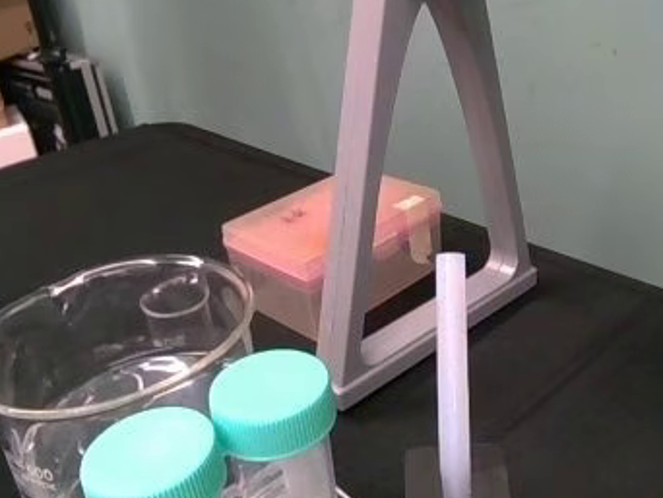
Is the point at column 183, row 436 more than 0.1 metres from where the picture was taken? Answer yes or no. yes
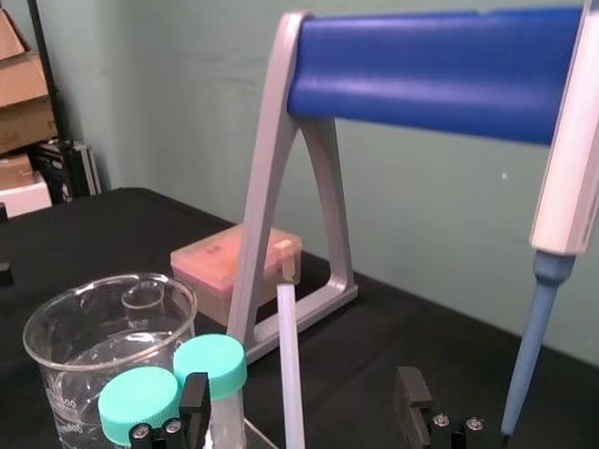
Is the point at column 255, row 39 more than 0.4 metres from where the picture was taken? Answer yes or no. yes
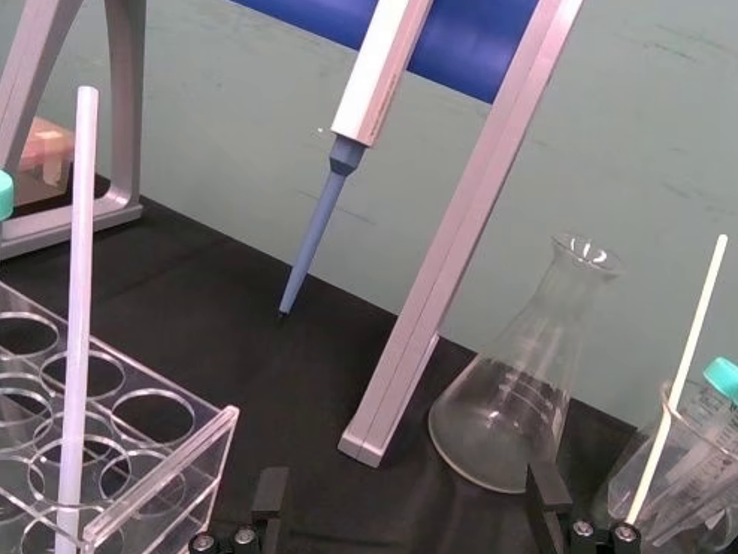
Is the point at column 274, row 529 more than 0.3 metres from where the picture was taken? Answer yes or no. no
